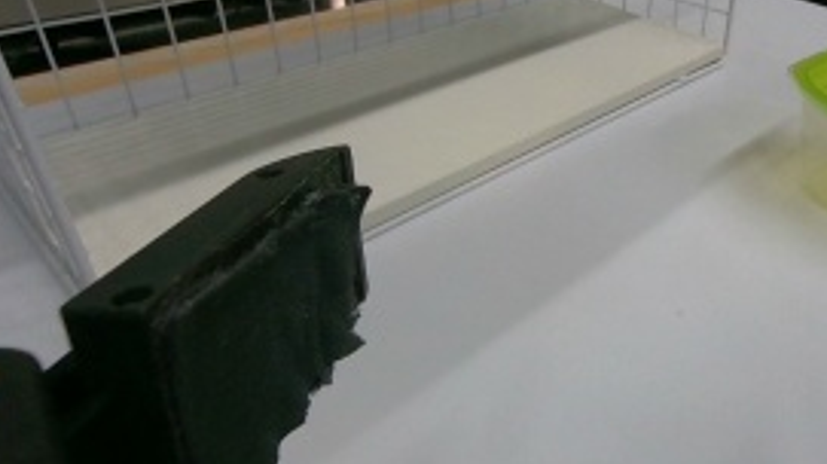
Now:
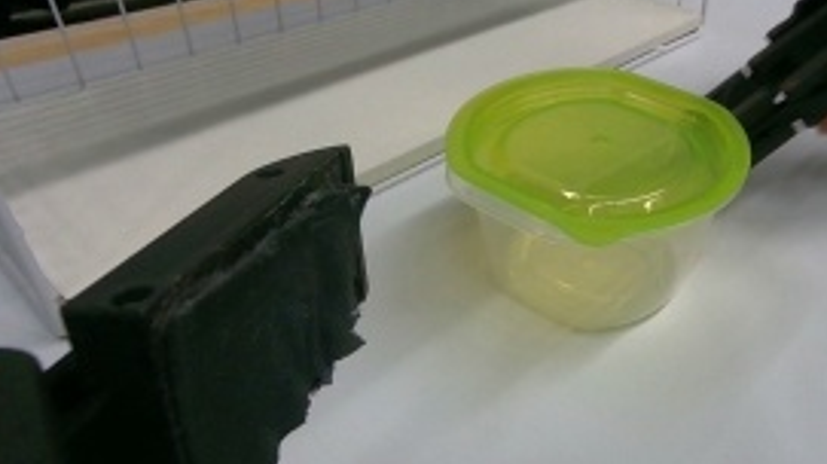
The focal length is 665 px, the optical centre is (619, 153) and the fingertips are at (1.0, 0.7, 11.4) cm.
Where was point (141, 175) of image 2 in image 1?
[191, 200]
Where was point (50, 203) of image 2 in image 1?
[107, 225]
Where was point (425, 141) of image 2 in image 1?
[457, 168]
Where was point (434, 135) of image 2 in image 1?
[468, 162]
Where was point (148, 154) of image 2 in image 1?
[196, 179]
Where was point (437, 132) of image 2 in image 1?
[470, 159]
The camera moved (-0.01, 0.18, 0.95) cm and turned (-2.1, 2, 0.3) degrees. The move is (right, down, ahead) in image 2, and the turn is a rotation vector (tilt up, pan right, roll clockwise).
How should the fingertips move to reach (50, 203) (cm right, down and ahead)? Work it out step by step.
In image 1: (107, 225)
Lens distortion: small
Without the rotation = (107, 225) rotated by (2.1, -2, -0.3) degrees = (71, 205)
Parallax in x = 71 - 50 = 21 px
Pixels from centre = 71 - 619 = -548 px
Depth = (focal length * move right - pixels from centre * move ahead) / parallax = (665 * (-0.01) - (-548) * 0.95) / 21 = (-6.65 - (-520.6)) / 21 = 513.95 / 21 = 24.5 cm
Right of the camera: about -21.2 cm
Down from the camera: about 1.9 cm
Offset = (right, down, depth) - fingertips = (-21.2, 1.9, 24.5) - (1.0, 0.7, 11.4) = (-22.2, 1.2, 13.1) cm
Between the fingers? no
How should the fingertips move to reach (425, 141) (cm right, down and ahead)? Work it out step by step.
In image 1: (457, 168)
Lens distortion: small
Without the rotation = (457, 168) rotated by (2.1, -2, -0.3) degrees = (432, 145)
Parallax in x = 432 - 425 = 7 px, too small to triangulate
Estimated depth: about 31.0 cm
Right of the camera = (x - centre x) * depth / focal length = (425 - 619) * 31.0 / 665 = -9.0 cm
Down from the camera = (y - centre y) * depth / focal length = (141 - 153) * 31.0 / 665 = -0.6 cm
Offset = (right, down, depth) - fingertips = (-9.0, -0.6, 31.0) - (1.0, 0.7, 11.4) = (-10.0, -1.3, 19.6) cm
Between the fingers? no
